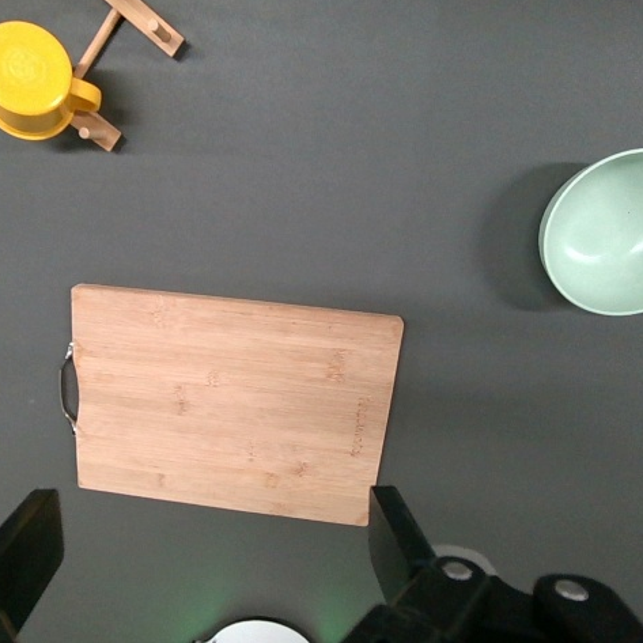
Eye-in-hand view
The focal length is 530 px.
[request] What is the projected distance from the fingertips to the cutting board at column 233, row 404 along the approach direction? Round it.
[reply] ~38 cm
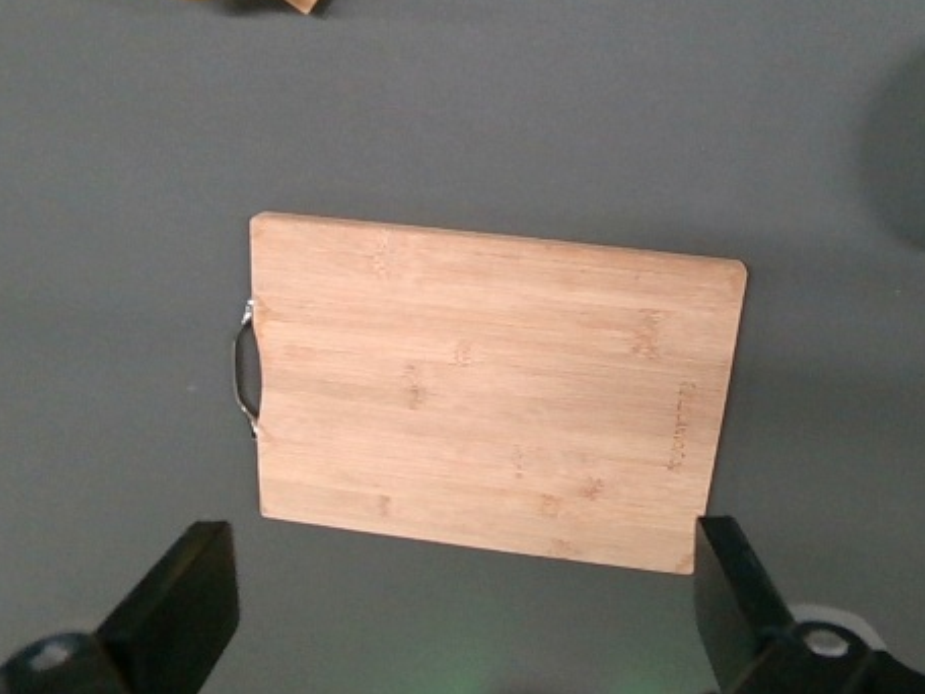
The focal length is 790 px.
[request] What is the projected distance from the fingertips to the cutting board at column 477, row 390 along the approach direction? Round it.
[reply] ~38 cm
